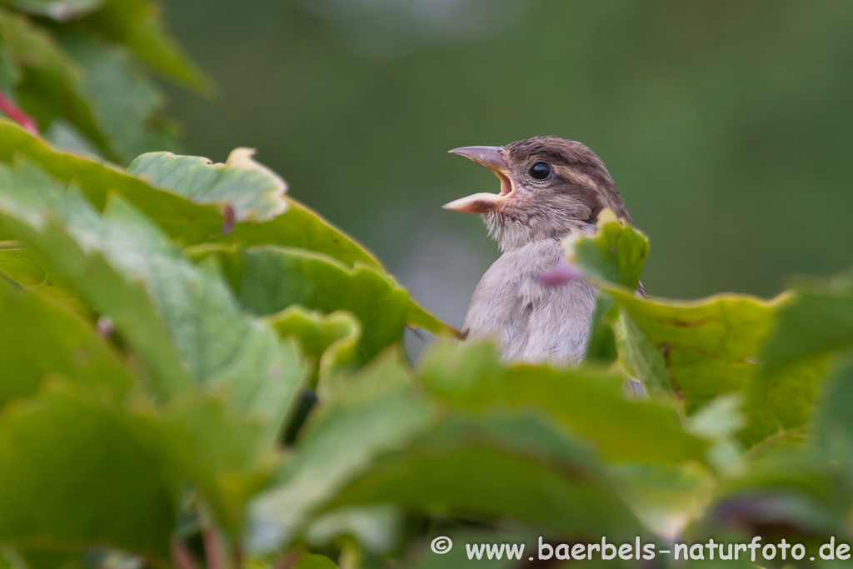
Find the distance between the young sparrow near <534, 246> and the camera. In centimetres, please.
30.7 cm
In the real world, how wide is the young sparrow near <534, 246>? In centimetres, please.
5.2 cm
